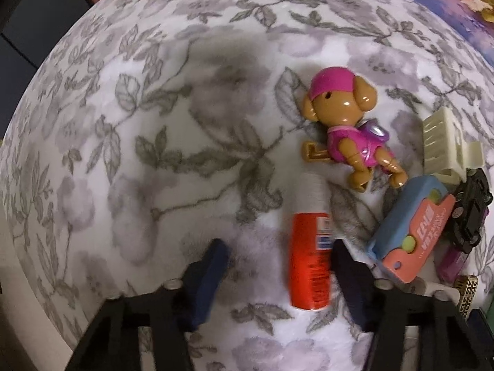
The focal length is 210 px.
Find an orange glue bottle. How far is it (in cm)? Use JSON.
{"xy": [310, 237], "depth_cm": 10.5}
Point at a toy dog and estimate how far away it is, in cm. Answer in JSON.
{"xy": [337, 99], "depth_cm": 10.8}
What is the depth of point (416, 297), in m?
0.064
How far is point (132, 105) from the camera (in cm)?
13.6
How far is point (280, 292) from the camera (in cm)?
11.8
